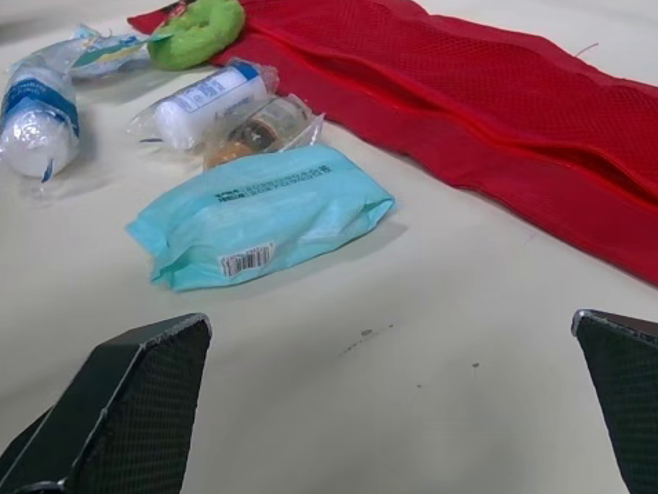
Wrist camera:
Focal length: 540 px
Question: Would the red first-aid pouch be right of centre in a horizontally flipped copy of this image?
Answer: no

Question: To shrink the gap between the teal packet seen at 258,215 and the red first-aid pouch, which way in the picture should the teal packet seen at 258,215 be slid, right or left?
Answer: right

